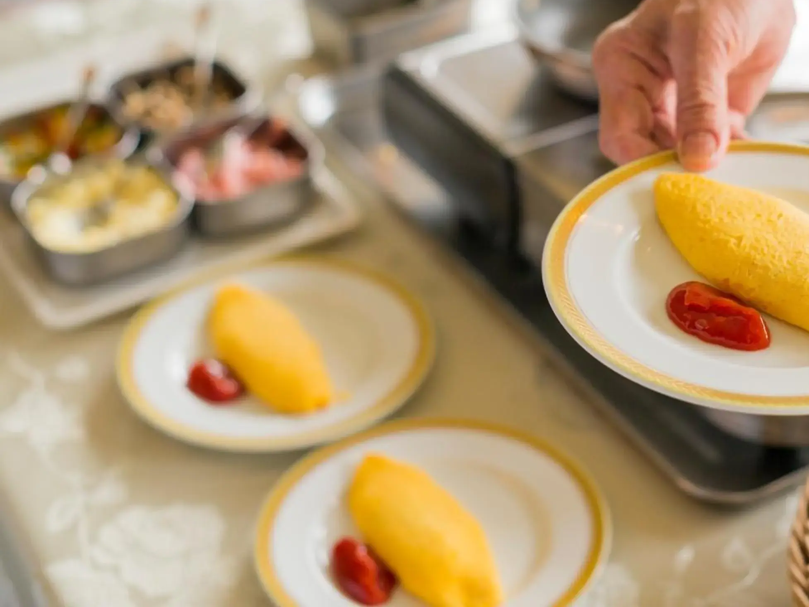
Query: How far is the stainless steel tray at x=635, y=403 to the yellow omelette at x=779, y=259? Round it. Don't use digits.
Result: nineteen centimetres
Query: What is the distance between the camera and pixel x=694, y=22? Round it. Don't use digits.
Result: one hundred twenty-three centimetres
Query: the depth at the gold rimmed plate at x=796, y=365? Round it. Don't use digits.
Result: one hundred seven centimetres
